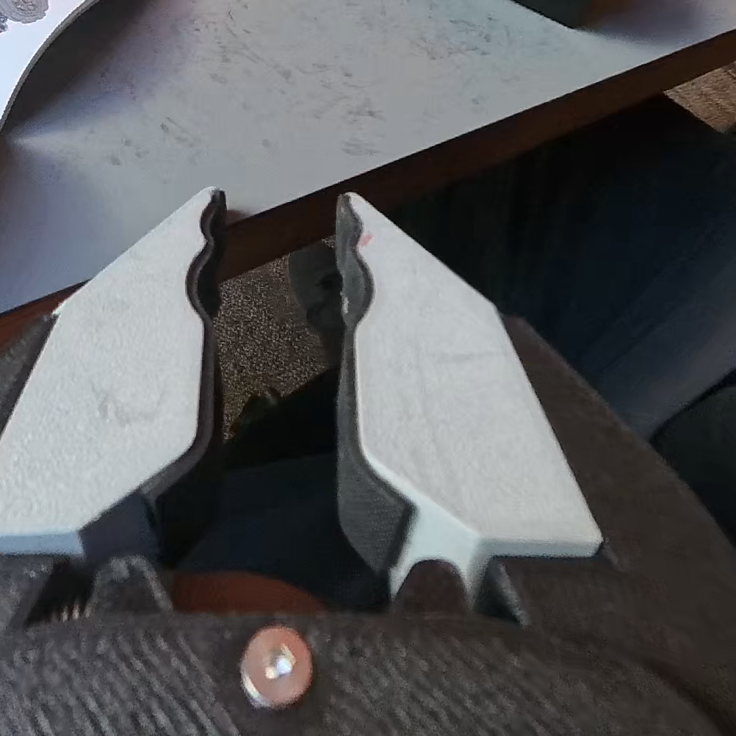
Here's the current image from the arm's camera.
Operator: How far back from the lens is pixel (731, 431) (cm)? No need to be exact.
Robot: 26 centimeters
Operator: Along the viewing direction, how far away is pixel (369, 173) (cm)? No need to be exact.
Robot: 17 centimeters
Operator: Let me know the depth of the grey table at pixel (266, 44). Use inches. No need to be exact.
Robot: 7 inches
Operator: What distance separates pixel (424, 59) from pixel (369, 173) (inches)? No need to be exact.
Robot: 2 inches
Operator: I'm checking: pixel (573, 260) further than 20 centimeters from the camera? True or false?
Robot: true
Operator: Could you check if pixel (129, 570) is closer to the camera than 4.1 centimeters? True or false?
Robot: false
